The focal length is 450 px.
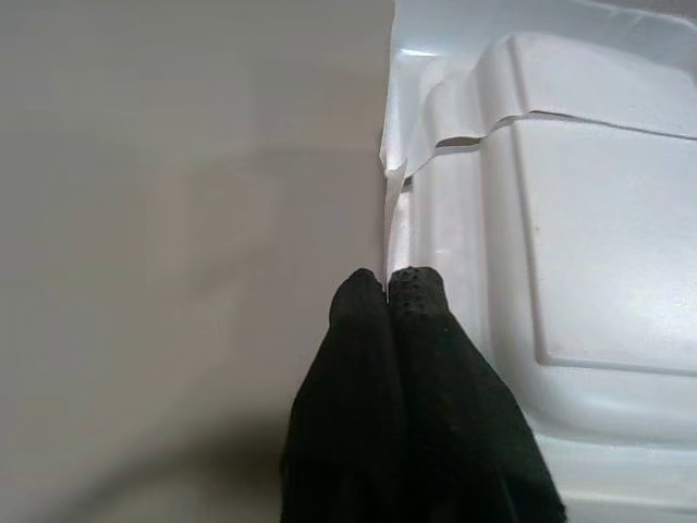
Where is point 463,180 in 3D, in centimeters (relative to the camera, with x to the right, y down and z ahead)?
(2.8, -2.1, 11.1)

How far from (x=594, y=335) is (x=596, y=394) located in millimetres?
11

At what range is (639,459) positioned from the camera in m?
0.088

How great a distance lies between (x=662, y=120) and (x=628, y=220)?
37mm

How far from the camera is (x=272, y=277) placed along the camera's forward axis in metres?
0.141

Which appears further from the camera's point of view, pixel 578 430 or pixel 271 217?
pixel 271 217

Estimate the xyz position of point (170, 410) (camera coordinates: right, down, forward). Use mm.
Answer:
(-47, 38, 114)

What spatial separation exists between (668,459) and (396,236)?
74 millimetres

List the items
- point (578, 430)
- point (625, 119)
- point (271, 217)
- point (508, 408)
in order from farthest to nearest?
1. point (271, 217)
2. point (625, 119)
3. point (578, 430)
4. point (508, 408)

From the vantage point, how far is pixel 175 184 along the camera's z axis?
0.537ft

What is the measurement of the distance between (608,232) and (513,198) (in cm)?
2.1

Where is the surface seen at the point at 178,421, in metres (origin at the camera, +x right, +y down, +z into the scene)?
(-0.044, 0.040, 0.112)

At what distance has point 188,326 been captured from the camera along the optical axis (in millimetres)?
129

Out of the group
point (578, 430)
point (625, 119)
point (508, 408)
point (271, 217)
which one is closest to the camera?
point (508, 408)

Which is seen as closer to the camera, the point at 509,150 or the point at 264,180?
the point at 509,150

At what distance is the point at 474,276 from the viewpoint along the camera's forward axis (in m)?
0.100

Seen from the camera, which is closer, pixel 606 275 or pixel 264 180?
pixel 606 275

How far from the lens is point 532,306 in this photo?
88mm

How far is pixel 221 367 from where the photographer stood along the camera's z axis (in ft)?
0.398

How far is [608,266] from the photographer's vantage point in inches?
3.59

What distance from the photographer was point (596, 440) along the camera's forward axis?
0.284 ft

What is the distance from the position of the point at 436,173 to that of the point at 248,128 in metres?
0.099

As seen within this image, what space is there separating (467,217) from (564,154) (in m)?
0.027
